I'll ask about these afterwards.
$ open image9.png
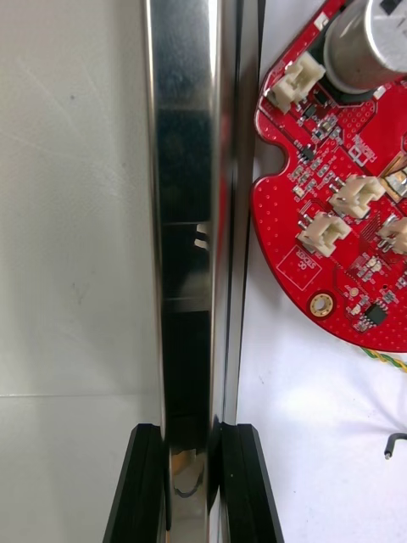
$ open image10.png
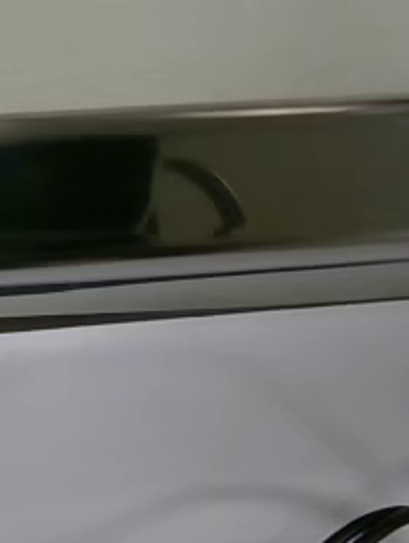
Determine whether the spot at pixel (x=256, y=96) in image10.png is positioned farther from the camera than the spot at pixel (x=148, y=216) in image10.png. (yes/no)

Yes.

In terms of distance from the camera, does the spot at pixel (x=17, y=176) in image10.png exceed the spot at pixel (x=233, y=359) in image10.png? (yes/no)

No.

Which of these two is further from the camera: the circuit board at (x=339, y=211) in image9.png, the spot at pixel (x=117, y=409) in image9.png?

spot at pixel (x=117, y=409) in image9.png

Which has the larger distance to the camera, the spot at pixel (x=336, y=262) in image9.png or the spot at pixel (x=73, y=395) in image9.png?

spot at pixel (x=73, y=395) in image9.png

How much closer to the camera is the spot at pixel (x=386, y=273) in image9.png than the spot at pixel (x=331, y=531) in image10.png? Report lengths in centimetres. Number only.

3.1

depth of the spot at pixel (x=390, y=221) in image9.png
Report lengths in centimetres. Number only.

7.7

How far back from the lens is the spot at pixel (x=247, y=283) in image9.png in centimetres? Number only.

9.6

